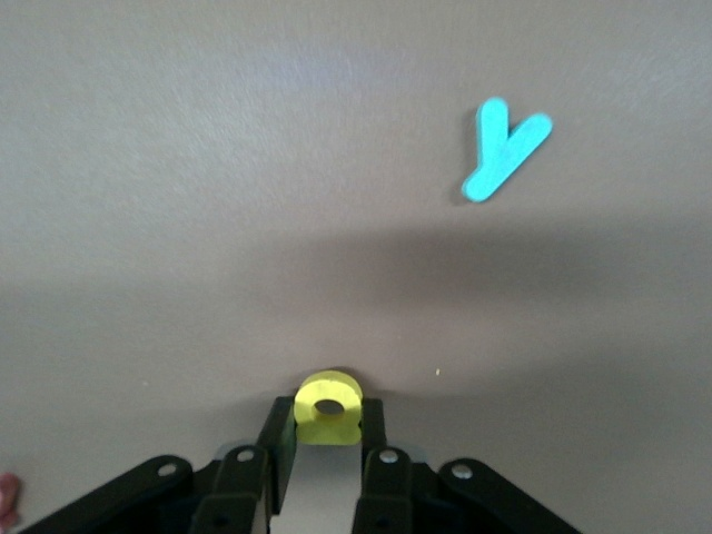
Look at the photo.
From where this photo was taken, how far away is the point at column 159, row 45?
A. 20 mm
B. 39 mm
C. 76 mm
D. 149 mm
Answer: D
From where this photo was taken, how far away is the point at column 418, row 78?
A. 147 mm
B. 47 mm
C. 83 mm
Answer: A
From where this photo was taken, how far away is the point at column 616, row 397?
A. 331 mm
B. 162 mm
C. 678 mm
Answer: B
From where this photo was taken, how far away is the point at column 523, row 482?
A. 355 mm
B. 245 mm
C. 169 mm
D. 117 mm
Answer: C
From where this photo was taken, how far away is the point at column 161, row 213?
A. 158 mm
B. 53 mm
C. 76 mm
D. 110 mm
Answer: A
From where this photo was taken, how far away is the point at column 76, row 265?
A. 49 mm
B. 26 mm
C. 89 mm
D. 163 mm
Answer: D
